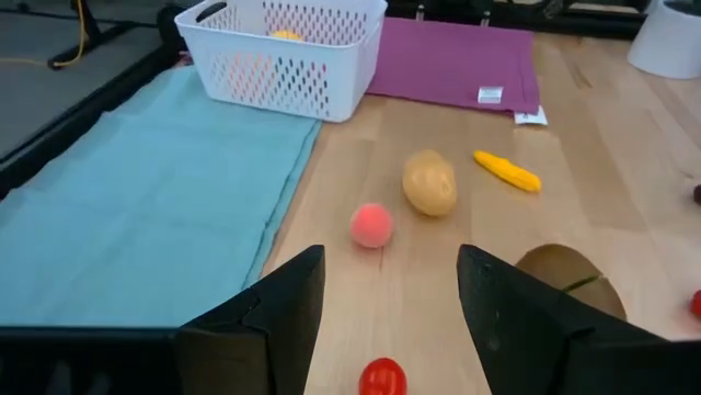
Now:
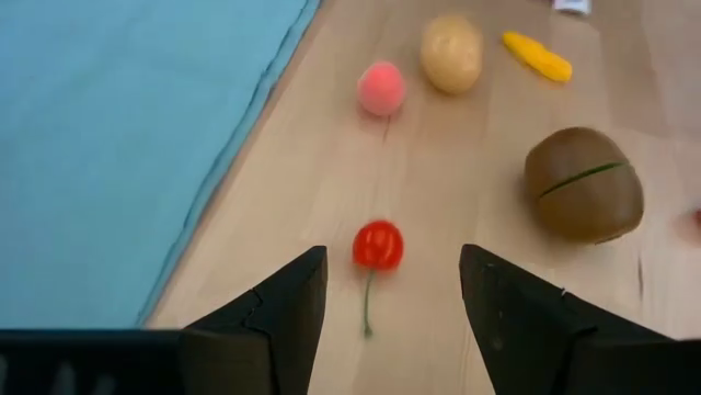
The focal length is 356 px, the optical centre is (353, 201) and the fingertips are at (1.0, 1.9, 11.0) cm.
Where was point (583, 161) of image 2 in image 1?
[561, 278]
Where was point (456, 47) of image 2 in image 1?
[432, 178]
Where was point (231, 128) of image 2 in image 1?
[245, 272]
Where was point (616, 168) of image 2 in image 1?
[590, 283]
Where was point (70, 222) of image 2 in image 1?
out of view
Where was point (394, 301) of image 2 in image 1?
out of view
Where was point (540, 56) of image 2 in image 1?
[509, 170]
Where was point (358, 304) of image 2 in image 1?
out of view
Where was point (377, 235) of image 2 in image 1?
[380, 374]
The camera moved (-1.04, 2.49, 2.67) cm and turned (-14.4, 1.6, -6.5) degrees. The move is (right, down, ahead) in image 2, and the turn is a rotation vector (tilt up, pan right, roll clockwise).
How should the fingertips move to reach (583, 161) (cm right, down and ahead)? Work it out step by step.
In image 1: (561, 278)
Lens distortion: small
Corrected for the turn = (561, 278) rotated by (14.4, -1.6, 6.5) degrees = (537, 208)
Disparity in y = 208 - 161 = 47 px
Pixels from centre = 208 - 201 = 7 px
Depth = (focal length * move down - pixels from centre * move ahead) / disparity = (356 * 2.49 - 7 * 2.67) / 47 = (886.44 - 18.69) / 47 = 867.75 / 47 = 18.5 cm
Right of the camera = (x - centre x) * depth / focal length = (583 - 353) * 18.5 / 356 = 12.0 cm
Down from the camera = (y - centre y) * depth / focal length = (161 - 201) * 18.5 / 356 = -2.1 cm
From the fingertips = (right, down, depth) - fingertips = (12.0, -2.1, 18.5) - (1.0, 1.9, 11.0) = (11.0, -4.0, 7.5) cm
Would closing now pinch that exact spot? no
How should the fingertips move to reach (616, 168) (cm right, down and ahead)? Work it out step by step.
In image 1: (590, 283)
Lens distortion: small
Corrected for the turn = (590, 283) rotated by (14.4, -1.6, 6.5) degrees = (563, 216)
Disparity in x = 563 - 616 = -53 px
Pixels from centre = 563 - 353 = 210 px
Depth = (focal length * move right - pixels from centre * move ahead) / disparity = (356 * (-1.04) - 210 * 2.67) / (-53) = (-370.24 - 560.7) / (-53) = -930.94 / (-53) = 17.6 cm
Right of the camera = (x - centre x) * depth / focal length = (616 - 353) * 17.6 / 356 = 13.0 cm
Down from the camera = (y - centre y) * depth / focal length = (168 - 201) * 17.6 / 356 = -1.6 cm
From the fingertips = (right, down, depth) - fingertips = (13.0, -1.6, 17.6) - (1.0, 1.9, 11.0) = (12.0, -3.5, 6.6) cm
Would closing now pinch that exact spot? no
